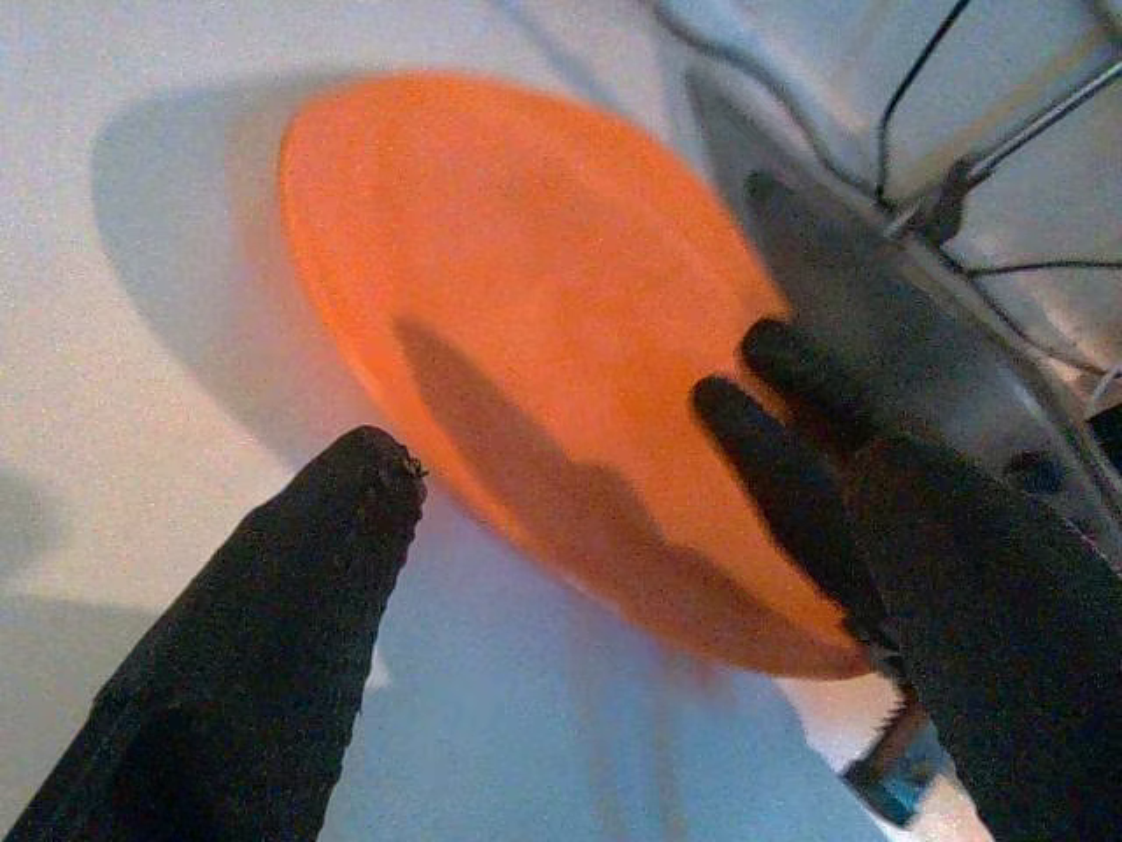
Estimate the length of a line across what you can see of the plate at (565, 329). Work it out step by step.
Real span ~ 21.1 cm
Edge pixels: (389, 78), (810, 678)
Span in pixels = sqrt((810 - 389)**2 + (678 - 78)**2) = 733 px
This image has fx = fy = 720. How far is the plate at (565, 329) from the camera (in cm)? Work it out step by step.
Depth = focal length * real span / span in pixels = 720 * 21.1 / 733 = 20.7 cm
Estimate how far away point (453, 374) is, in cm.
17.6
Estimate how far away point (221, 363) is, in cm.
14.7
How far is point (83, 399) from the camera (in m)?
0.13
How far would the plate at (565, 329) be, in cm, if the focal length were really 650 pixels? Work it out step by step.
Depth = focal length * real span / span in pixels = 650 * 21.1 / 733 = 18.7 cm
